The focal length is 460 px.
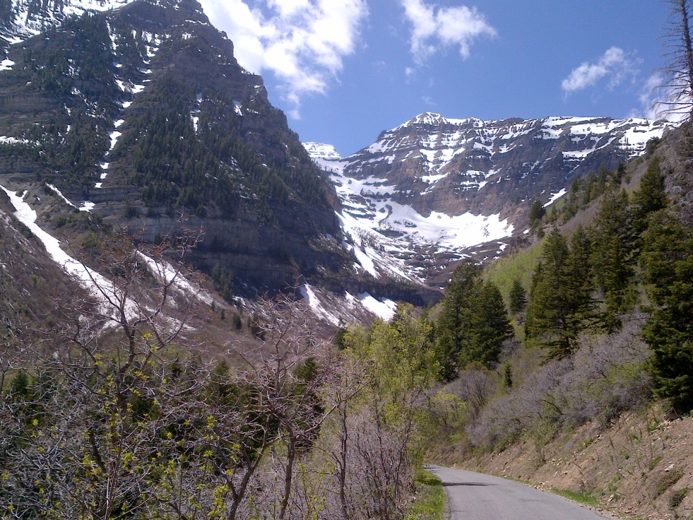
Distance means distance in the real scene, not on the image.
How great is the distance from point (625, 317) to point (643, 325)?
529 cm

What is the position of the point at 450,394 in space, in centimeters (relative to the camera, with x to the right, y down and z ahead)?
(462, 599, 2062)

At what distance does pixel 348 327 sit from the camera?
17141 millimetres

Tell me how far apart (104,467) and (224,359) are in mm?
1962

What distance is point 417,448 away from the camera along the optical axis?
556 inches

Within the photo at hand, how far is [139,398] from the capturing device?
481 cm

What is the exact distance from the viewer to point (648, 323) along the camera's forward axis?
44.0 ft

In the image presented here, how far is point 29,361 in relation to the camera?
4.88 m

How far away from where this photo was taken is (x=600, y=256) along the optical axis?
26385mm

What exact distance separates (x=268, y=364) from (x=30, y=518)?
8.82 feet

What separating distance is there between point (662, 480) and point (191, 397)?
10227 millimetres

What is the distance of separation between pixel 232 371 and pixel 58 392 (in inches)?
69.1

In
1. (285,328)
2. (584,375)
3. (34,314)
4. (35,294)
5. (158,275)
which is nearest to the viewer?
(285,328)

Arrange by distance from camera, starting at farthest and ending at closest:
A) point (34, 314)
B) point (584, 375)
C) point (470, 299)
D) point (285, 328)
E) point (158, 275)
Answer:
point (34, 314)
point (470, 299)
point (584, 375)
point (158, 275)
point (285, 328)

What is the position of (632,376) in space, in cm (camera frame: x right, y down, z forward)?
(899, 368, 1459)

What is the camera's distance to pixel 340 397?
669cm

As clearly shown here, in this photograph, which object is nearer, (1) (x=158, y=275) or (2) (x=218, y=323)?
(1) (x=158, y=275)

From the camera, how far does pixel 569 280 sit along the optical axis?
25681mm

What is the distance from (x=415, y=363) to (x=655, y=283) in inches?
292

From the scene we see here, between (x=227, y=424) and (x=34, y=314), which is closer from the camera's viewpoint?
(x=227, y=424)

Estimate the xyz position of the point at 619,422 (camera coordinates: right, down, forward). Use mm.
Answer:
(8772, 5231, 14891)

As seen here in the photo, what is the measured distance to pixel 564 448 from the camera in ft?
58.5

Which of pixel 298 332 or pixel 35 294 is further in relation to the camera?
pixel 35 294
